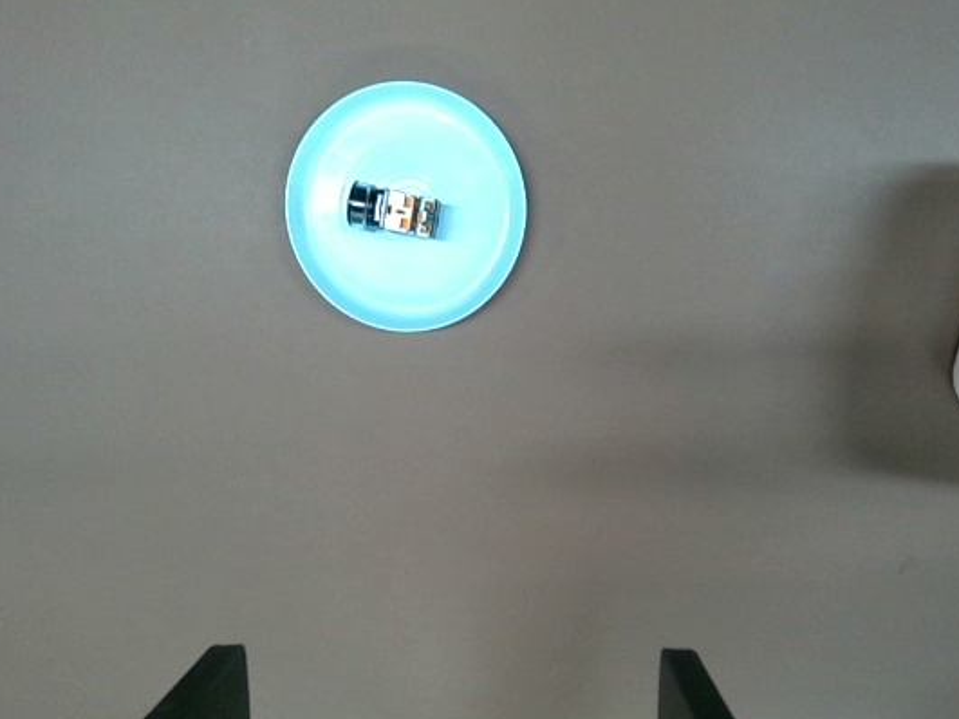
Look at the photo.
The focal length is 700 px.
The width across the round pale blue plate located at [412, 136] works out to 18.3 cm.
